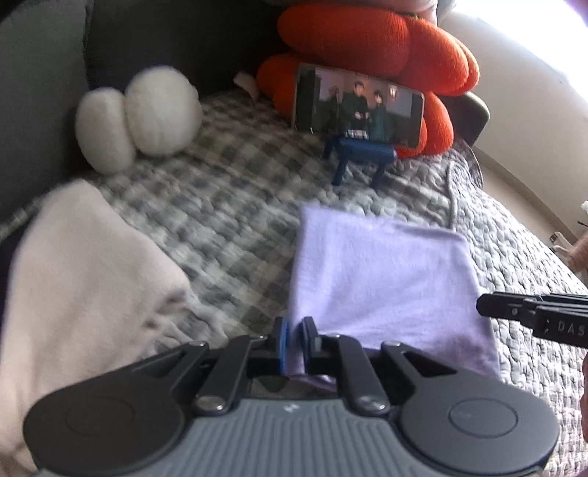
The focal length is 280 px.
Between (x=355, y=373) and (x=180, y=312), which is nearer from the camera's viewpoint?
(x=355, y=373)

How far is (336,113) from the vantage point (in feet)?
0.862

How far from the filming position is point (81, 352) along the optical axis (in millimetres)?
114

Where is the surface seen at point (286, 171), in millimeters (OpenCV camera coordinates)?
(-5, -100, 302)

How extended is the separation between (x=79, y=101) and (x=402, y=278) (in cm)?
42.7

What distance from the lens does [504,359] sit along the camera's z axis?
0.648 ft

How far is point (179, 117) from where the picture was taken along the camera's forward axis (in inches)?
10.16

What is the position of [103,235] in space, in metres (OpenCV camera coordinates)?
(-0.127, -0.016, 0.154)

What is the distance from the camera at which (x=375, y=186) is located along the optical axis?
320 millimetres

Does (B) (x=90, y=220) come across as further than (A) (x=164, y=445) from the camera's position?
Yes

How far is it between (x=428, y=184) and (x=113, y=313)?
40.7 centimetres

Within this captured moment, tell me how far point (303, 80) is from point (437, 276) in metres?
0.233

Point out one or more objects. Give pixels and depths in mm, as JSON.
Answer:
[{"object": "folded cream garment", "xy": [84, 279], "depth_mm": 132}]

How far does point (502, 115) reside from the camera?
1342mm

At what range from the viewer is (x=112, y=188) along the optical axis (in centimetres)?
25.0

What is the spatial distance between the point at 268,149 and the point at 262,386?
0.252 meters

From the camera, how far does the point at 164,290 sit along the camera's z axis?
0.484 feet

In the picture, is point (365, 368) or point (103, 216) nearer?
point (365, 368)
